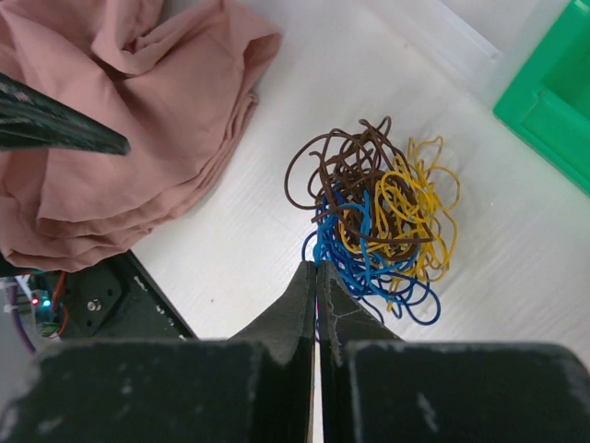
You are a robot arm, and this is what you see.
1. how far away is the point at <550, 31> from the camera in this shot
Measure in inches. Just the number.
6.2
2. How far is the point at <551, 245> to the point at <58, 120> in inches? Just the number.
9.7
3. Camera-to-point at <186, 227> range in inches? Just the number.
13.2
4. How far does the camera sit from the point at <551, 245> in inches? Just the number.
8.5
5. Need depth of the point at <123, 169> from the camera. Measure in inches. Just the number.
13.2
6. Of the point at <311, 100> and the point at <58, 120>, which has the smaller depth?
point at <58, 120>
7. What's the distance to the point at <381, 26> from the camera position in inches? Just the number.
10.2
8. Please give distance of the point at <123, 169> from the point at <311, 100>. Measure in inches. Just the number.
6.6
